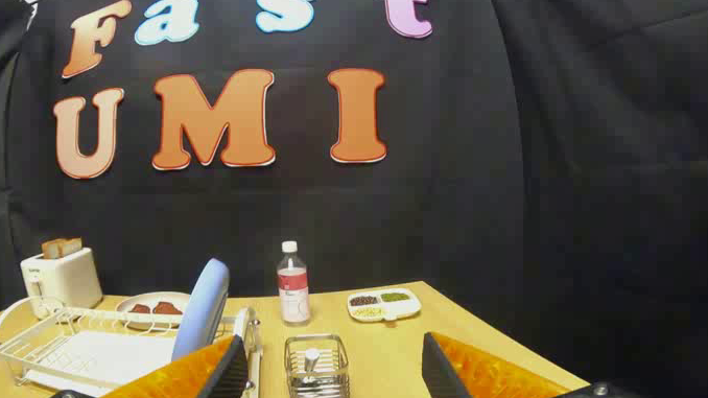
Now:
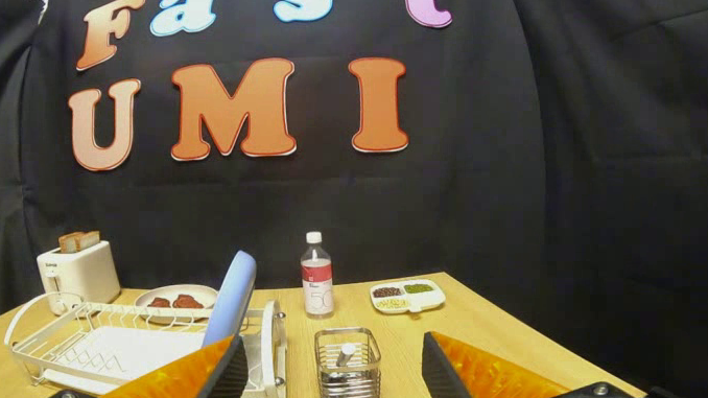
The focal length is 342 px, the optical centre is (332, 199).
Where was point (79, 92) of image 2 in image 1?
[64, 100]
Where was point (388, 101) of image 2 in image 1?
[367, 112]
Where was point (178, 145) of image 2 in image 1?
[159, 154]
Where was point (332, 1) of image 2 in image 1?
[313, 12]
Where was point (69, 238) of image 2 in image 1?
[52, 245]
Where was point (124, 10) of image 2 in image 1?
[110, 19]
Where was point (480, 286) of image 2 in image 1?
[458, 295]
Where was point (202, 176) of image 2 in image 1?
[182, 185]
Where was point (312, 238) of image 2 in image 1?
[288, 247]
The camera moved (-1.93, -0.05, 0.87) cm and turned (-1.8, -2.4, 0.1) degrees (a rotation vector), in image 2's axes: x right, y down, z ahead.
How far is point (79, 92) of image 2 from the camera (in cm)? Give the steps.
Match in image 1: (64, 100)
Lens distortion: too large to triangulate
Depth ≈ 82.3 cm
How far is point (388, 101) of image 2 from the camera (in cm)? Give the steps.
Match in image 1: (367, 112)
Lens distortion: too large to triangulate
Depth ≈ 86.9 cm
